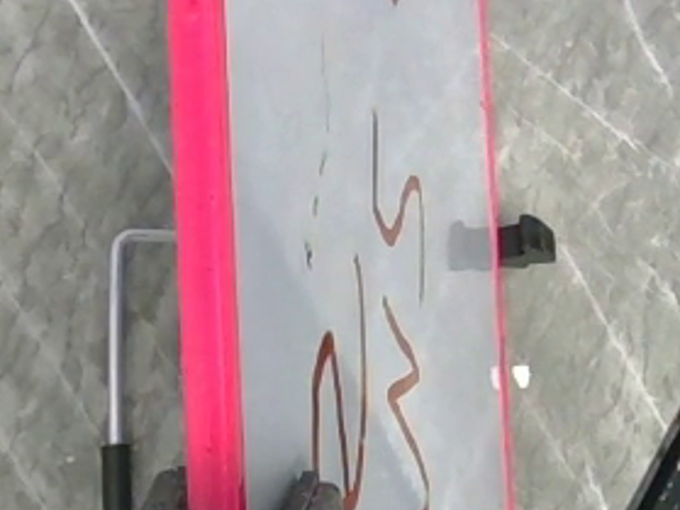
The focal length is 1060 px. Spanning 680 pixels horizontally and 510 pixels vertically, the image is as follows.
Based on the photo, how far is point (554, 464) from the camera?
429 millimetres

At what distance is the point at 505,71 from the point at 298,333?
1.059 ft

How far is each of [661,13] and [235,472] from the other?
422mm

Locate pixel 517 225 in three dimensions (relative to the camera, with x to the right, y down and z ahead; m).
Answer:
(0.069, -0.010, 0.420)

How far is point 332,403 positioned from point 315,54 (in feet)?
0.181

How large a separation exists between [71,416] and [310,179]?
22.5 cm

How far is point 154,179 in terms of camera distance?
384 millimetres

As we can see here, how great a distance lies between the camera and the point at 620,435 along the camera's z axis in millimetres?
443

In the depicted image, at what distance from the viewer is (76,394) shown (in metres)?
0.360

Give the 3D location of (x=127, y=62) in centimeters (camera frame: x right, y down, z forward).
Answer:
(-7.7, -6.9, 38.8)

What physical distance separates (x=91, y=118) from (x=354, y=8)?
0.199 meters

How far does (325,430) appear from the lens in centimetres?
15.8

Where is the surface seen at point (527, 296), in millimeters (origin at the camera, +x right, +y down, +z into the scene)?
(77, 18, 437)

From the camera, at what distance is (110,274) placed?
0.371 metres

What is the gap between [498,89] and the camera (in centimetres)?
44.9

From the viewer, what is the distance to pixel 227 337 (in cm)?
12.2

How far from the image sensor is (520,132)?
0.449m
